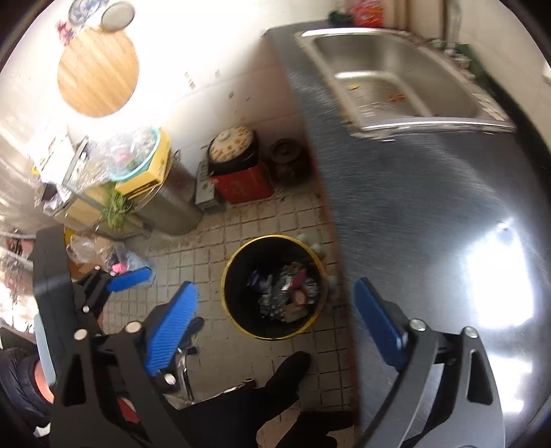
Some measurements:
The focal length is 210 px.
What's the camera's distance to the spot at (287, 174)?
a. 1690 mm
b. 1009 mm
b
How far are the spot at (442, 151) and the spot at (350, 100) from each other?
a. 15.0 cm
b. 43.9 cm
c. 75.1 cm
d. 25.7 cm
a
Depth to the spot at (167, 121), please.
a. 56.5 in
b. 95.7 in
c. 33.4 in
c
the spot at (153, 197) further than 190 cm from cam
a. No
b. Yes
a
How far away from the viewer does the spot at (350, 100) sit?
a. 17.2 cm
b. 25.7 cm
b
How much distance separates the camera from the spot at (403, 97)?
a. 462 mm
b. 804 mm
a
